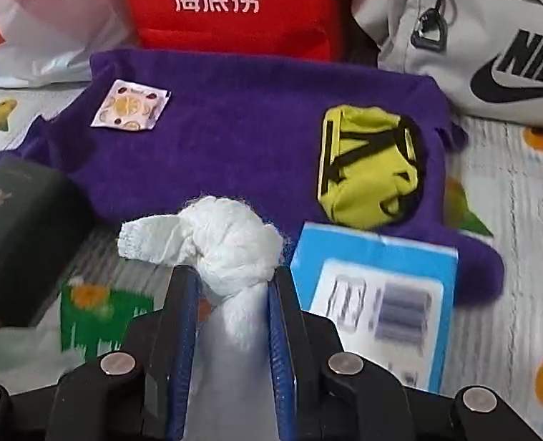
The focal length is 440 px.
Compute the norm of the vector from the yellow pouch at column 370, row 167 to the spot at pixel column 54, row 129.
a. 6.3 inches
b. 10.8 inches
b. 10.8 inches
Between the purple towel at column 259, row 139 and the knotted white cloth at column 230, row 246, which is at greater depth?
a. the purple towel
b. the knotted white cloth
a. the purple towel
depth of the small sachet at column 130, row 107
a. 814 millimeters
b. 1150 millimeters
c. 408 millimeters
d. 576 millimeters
c. 408 millimeters
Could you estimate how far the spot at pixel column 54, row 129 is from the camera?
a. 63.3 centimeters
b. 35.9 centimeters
b. 35.9 centimeters
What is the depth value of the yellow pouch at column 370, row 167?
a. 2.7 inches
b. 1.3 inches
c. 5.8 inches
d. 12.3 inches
d. 12.3 inches
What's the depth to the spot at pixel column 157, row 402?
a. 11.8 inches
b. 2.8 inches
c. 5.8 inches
b. 2.8 inches
